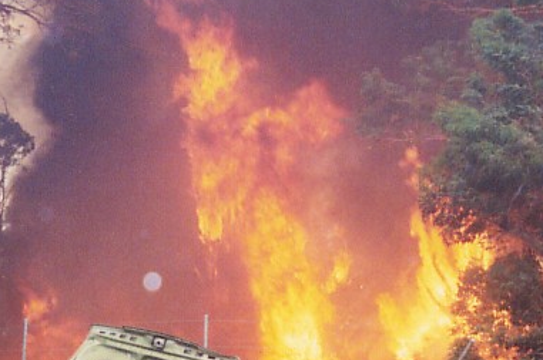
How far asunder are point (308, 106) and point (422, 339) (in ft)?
33.2

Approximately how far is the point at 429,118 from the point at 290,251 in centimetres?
813

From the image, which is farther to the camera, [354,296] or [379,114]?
[354,296]

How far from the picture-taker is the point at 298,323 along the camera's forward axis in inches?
1074

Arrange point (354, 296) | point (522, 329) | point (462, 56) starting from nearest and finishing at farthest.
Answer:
point (522, 329)
point (462, 56)
point (354, 296)

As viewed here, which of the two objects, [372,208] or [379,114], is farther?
[372,208]

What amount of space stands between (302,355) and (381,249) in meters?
4.49

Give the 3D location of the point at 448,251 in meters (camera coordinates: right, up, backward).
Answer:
(4.77, -1.91, -24.55)

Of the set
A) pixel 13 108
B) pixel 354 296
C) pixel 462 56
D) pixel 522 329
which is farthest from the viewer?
pixel 13 108

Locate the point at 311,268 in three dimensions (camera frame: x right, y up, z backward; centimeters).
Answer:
(126, -275, -2859)

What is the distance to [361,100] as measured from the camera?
30.2m

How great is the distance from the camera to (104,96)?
116 ft

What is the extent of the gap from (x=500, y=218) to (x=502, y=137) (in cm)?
150

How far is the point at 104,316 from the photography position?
112 ft

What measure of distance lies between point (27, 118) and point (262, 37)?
31.0 feet

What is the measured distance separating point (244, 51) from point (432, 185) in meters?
17.3

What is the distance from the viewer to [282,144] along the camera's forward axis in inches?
1226

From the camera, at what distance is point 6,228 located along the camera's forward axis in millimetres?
34131

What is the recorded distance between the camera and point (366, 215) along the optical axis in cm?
2937

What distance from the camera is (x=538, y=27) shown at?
17530 millimetres

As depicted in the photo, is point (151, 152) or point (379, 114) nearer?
point (379, 114)

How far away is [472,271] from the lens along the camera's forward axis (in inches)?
673

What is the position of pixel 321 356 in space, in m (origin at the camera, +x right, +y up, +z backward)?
(1.40, -4.92, -25.64)
